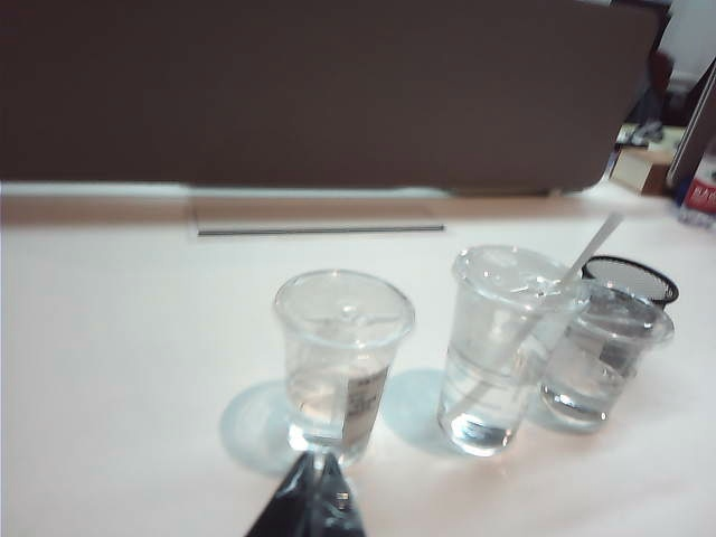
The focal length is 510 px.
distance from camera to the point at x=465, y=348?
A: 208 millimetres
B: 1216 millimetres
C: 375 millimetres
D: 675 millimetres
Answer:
C
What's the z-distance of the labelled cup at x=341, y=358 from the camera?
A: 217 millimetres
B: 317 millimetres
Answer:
B
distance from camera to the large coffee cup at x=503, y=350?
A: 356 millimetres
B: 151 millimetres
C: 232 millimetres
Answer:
A
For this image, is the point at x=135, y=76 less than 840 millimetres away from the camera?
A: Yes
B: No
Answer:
A
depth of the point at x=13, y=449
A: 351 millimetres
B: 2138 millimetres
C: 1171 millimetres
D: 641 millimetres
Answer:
A
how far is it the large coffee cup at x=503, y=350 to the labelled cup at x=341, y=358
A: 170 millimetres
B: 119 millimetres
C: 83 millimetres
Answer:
B
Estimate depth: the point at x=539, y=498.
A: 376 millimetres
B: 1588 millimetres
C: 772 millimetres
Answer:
A
